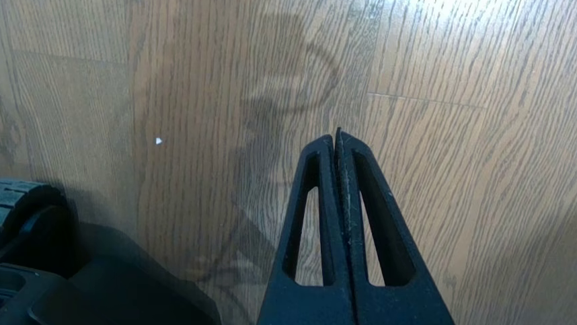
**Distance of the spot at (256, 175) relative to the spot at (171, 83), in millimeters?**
Just about 137 mm.

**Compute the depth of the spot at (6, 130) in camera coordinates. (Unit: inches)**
Somewhere near 19.9 in.

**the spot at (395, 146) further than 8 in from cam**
Yep

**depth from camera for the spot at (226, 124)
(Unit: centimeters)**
I'd say 47.8 cm.

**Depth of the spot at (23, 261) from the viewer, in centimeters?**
Roughly 43.8 cm.

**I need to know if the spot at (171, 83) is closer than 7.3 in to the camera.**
Nope

